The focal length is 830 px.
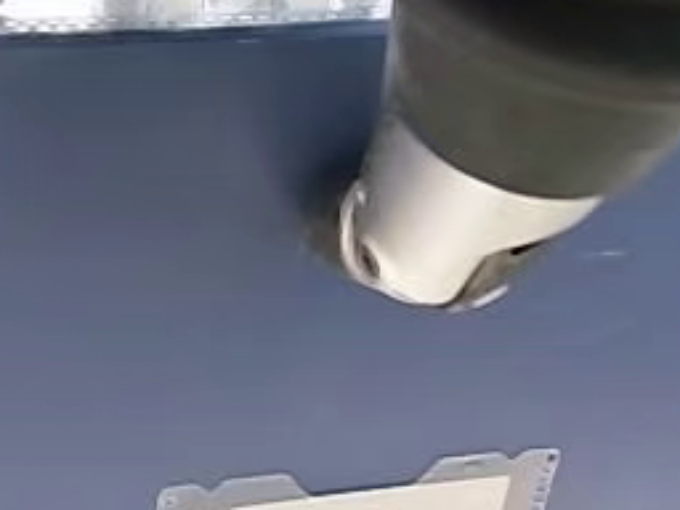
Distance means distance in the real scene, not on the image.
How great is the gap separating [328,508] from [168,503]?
3.5 centimetres

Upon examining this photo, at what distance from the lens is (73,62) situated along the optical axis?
0.113m

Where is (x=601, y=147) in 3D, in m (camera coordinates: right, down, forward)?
(0.022, -0.010, 0.076)

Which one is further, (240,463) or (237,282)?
(240,463)

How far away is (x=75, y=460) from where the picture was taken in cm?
15.6

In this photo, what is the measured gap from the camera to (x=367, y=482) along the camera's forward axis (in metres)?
0.185

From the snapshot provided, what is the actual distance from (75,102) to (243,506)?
0.097m

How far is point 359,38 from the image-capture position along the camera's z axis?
12.2cm

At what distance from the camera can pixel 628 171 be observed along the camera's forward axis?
8.2 centimetres

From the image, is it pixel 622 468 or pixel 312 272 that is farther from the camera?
pixel 622 468

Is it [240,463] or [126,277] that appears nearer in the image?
[126,277]

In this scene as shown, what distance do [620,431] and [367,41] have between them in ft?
0.384

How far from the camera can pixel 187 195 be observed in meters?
0.131

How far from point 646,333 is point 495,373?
0.032 meters

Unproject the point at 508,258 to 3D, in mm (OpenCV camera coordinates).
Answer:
(19, 0, 104)

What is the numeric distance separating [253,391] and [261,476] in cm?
2.3

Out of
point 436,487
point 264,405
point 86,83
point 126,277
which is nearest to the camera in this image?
point 86,83

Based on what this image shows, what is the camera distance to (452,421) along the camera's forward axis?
18.2 centimetres

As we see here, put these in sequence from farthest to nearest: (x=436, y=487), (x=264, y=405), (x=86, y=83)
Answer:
1. (x=436, y=487)
2. (x=264, y=405)
3. (x=86, y=83)

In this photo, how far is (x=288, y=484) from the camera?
0.583 ft

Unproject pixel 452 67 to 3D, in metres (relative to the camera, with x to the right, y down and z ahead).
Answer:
(0.010, -0.016, 0.073)

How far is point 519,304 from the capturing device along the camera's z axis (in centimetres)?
16.9

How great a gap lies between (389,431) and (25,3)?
0.360 ft
